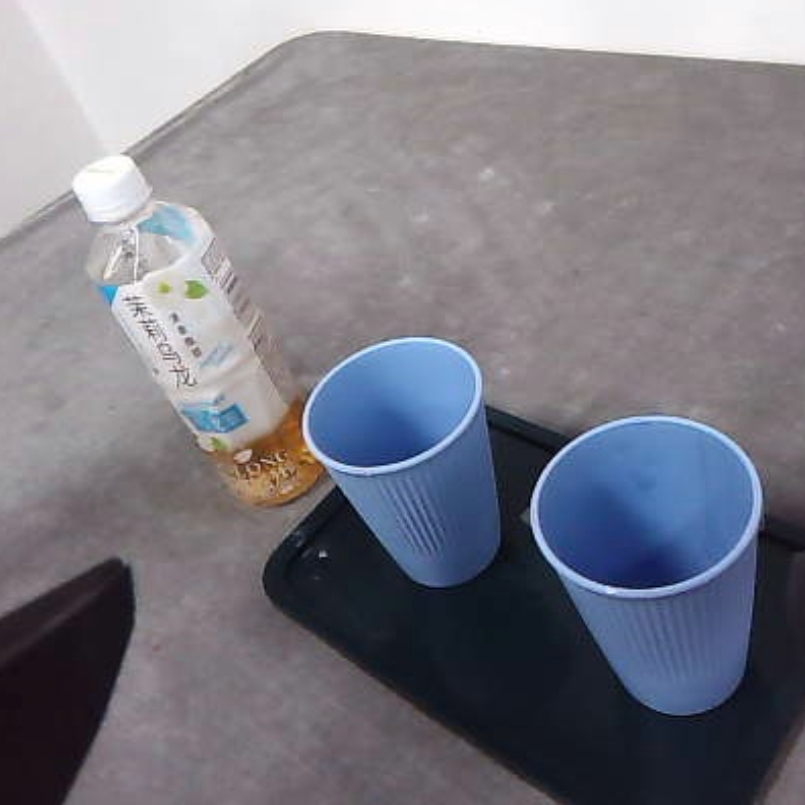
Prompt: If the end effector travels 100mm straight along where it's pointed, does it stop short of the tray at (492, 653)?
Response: yes

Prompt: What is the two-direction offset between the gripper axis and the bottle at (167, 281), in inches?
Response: 5.2in to the left, 1.7in down

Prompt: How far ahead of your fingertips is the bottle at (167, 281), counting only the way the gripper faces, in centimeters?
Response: roughly 29.3cm

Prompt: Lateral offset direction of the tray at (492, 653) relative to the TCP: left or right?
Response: right

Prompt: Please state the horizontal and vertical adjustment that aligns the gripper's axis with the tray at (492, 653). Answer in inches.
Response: 0.6in to the right, 8.0in down

